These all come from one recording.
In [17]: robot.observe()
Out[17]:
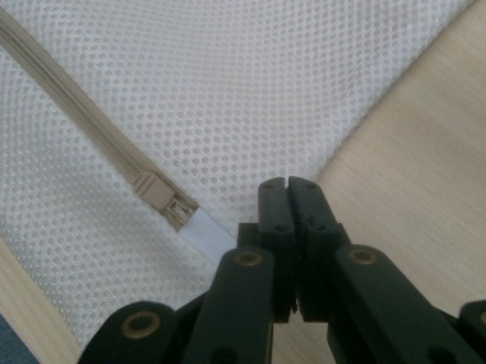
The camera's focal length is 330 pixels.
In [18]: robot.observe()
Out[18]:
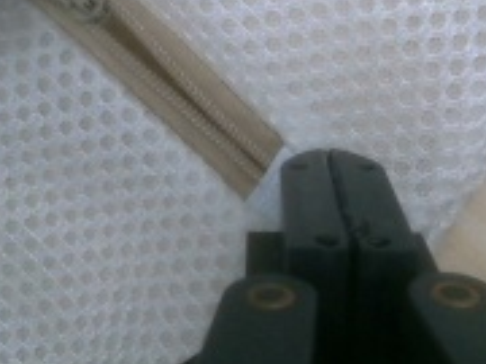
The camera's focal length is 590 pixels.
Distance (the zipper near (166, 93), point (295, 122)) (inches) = 1.0
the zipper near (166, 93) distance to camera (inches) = 4.6
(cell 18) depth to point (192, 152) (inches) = 4.5
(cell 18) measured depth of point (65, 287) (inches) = 4.7
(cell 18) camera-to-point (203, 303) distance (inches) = 4.2
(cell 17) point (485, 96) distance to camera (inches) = 5.5
